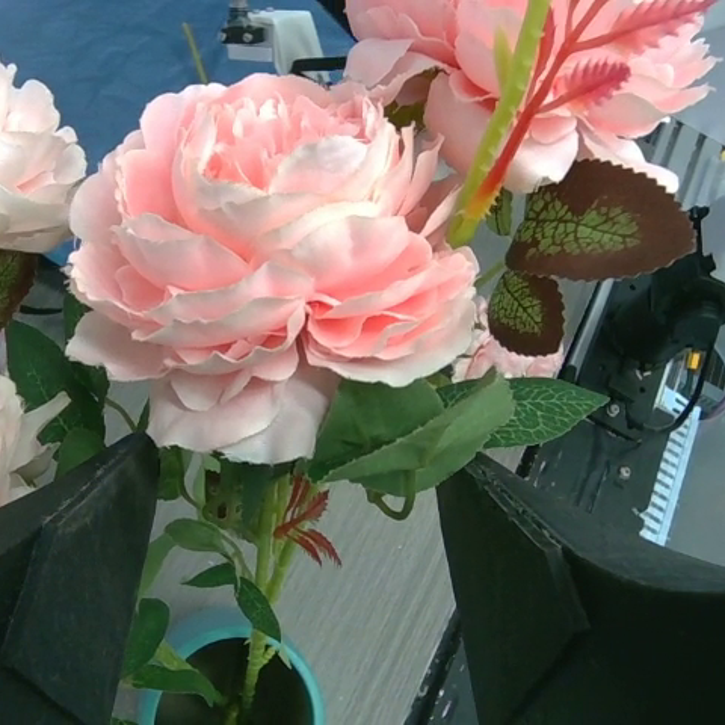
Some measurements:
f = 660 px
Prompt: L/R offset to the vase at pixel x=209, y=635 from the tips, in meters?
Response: left: 0.036

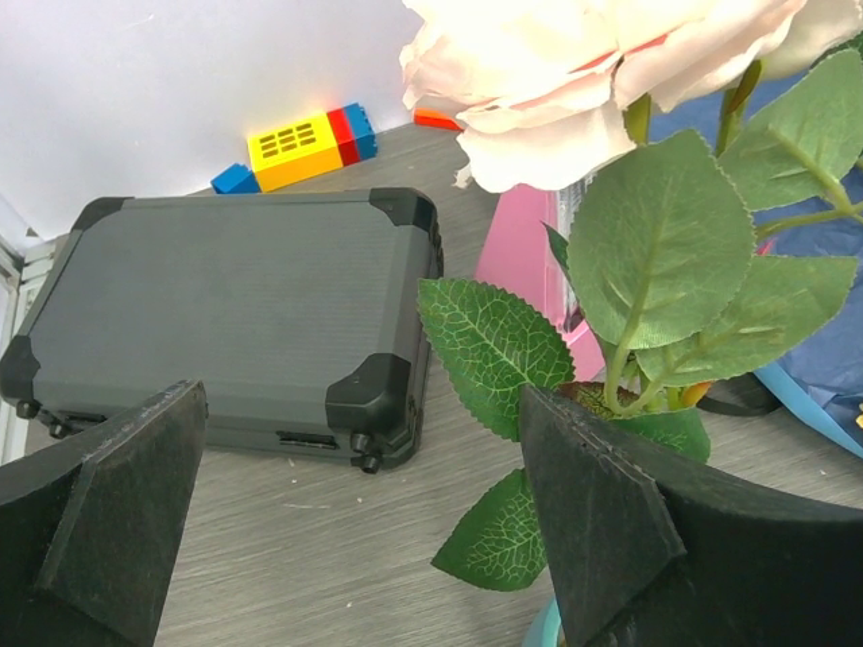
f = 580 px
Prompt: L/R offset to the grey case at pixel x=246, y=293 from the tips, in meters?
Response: left: 0.092

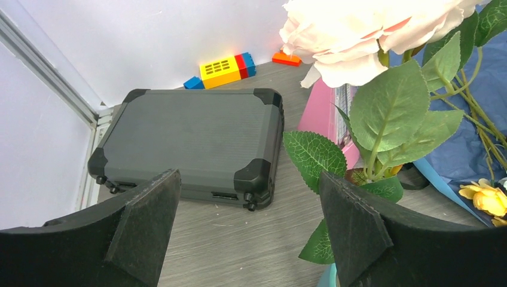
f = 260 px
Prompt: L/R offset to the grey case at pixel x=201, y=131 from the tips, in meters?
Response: left: 0.087

